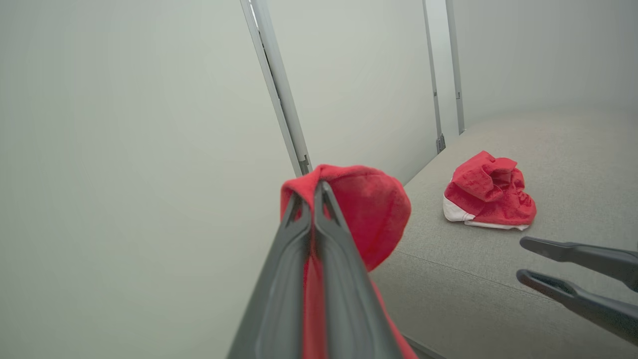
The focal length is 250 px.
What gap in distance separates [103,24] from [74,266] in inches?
17.27

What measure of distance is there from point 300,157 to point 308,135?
7.8 centimetres

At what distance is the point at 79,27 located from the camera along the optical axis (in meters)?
0.398

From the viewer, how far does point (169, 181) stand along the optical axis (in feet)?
1.675

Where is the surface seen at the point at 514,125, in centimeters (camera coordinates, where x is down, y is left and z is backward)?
(-17.0, -72.3, -87.3)

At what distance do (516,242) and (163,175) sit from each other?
0.679 m

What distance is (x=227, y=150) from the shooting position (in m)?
0.598

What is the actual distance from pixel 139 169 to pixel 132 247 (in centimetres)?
15.4

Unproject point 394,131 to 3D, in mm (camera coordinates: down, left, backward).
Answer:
(-189, -359, -1145)

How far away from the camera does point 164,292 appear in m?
0.508

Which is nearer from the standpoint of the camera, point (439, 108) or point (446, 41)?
point (446, 41)

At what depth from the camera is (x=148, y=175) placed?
484 mm

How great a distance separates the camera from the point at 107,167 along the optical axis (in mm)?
438

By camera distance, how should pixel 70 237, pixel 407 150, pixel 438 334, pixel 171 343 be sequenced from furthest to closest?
pixel 407 150, pixel 171 343, pixel 438 334, pixel 70 237

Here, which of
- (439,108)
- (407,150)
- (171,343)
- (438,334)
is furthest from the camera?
(439,108)

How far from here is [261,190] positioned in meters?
0.666

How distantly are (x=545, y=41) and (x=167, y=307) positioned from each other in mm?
1612

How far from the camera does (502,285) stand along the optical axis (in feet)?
1.212

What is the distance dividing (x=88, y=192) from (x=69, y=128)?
0.115 meters

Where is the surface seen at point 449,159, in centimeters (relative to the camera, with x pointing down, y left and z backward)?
(-4.2, -42.9, -78.5)

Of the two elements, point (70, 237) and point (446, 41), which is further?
point (446, 41)

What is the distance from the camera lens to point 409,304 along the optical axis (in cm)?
49.5
